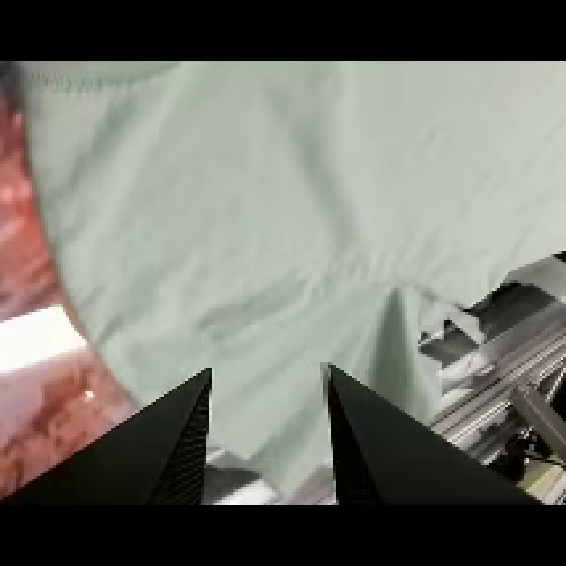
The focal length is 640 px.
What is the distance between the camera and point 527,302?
1.929 feet

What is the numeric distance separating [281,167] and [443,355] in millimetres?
294

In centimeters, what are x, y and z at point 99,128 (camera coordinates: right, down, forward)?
(-5.7, -4.8, 19.5)

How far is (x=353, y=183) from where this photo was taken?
300mm

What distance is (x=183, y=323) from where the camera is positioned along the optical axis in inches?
10.79

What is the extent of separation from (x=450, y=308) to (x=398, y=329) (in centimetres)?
7.9

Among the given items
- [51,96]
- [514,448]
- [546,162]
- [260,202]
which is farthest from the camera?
[514,448]

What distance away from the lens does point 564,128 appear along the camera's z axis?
42.4 cm

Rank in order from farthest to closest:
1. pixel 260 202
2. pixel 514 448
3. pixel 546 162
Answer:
pixel 514 448 → pixel 546 162 → pixel 260 202

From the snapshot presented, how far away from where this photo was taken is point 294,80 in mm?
239

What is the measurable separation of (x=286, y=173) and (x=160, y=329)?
0.276ft

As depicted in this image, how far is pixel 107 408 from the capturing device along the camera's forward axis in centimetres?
27.1

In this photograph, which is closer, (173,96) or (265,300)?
(173,96)

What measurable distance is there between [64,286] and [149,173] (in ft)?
0.17

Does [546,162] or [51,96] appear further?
[546,162]

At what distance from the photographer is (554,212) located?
1.614 feet

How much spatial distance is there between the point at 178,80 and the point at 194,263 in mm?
78

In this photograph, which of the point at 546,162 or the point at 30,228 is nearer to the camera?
the point at 30,228

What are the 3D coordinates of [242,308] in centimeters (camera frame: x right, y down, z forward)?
(-1.9, 1.2, 29.5)

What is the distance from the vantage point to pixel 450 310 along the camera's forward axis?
0.48 m

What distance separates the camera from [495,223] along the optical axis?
0.43m

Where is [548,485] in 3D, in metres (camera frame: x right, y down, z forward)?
(0.429, 0.327, 1.032)
